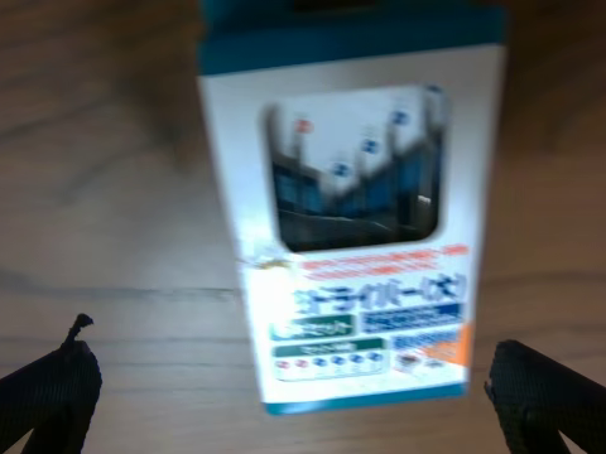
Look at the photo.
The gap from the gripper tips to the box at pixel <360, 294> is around 4.2 centimeters.
